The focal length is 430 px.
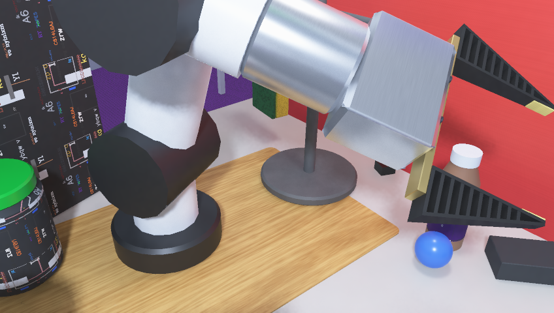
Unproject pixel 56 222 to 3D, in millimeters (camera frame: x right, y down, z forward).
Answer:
(-271, 81, 534)

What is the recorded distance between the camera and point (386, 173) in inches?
25.11

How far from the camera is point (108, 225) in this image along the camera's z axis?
1.732 feet

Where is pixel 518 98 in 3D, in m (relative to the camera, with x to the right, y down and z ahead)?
(0.181, -0.043, 0.326)

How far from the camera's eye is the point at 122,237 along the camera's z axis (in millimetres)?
457

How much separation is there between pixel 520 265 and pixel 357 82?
316 mm

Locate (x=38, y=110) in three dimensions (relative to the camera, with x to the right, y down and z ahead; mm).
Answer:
(-264, -51, 481)

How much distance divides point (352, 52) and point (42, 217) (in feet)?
1.12

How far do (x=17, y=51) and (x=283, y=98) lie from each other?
353mm

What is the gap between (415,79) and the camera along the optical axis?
0.28 meters

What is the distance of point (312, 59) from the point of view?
26.3cm

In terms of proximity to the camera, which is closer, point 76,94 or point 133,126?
point 133,126

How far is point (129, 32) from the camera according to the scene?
0.827 feet

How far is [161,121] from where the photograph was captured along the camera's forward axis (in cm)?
38.6

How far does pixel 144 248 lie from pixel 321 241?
0.20 m

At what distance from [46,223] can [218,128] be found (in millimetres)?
372

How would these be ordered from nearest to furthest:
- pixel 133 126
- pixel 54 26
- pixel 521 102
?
1. pixel 521 102
2. pixel 133 126
3. pixel 54 26

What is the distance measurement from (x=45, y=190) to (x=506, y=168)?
616 mm

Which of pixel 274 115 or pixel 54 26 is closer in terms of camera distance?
pixel 54 26

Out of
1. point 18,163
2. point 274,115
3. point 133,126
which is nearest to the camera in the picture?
point 133,126

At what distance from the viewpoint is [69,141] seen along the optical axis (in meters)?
0.53

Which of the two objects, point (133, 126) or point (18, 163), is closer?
point (133, 126)

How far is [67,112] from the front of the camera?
513 millimetres
